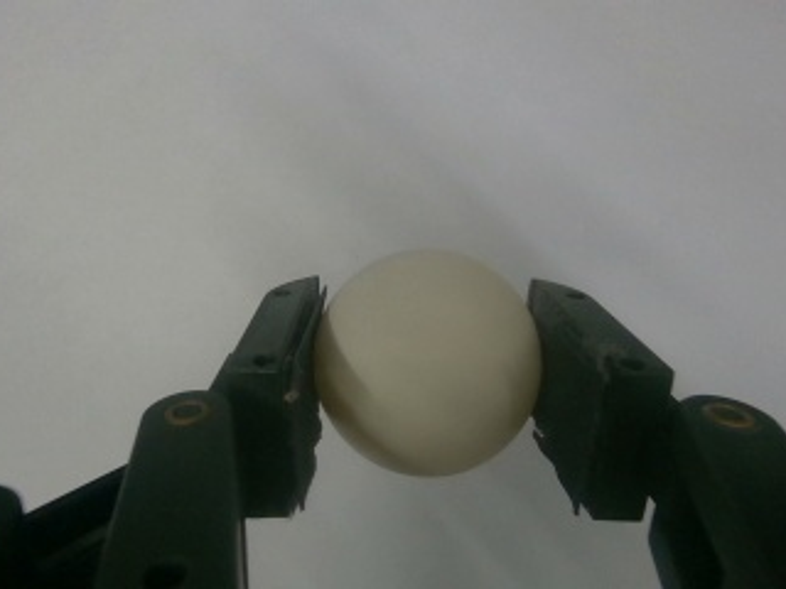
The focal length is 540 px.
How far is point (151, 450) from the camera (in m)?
0.063
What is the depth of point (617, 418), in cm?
7.2
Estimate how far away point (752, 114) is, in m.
0.216
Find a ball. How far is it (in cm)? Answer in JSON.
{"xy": [423, 361], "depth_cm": 8.4}
